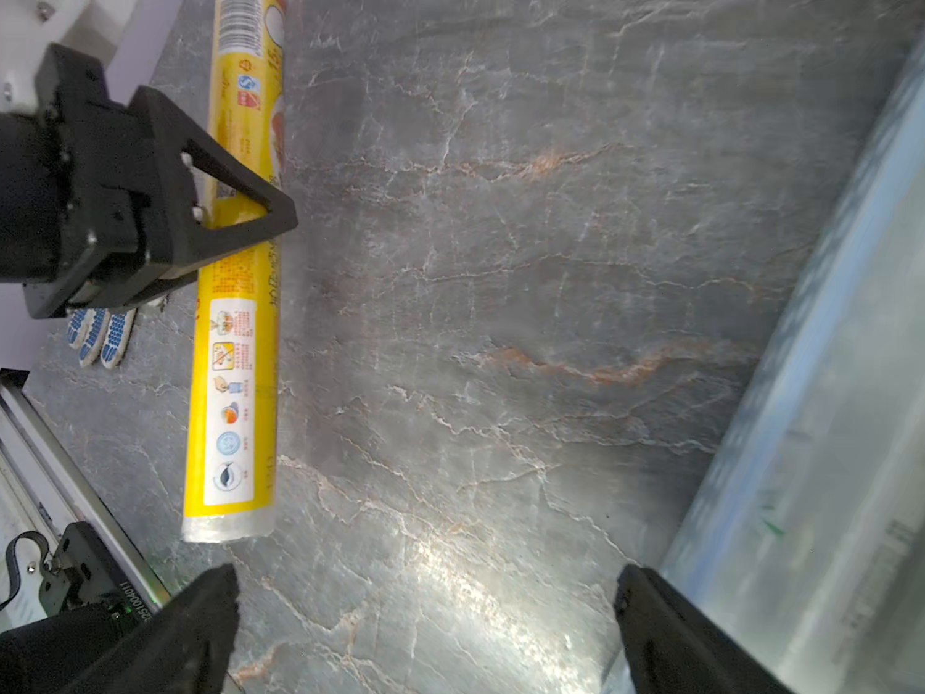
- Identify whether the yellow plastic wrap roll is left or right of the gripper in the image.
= left
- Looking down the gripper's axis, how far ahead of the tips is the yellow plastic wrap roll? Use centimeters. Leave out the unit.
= 10.4
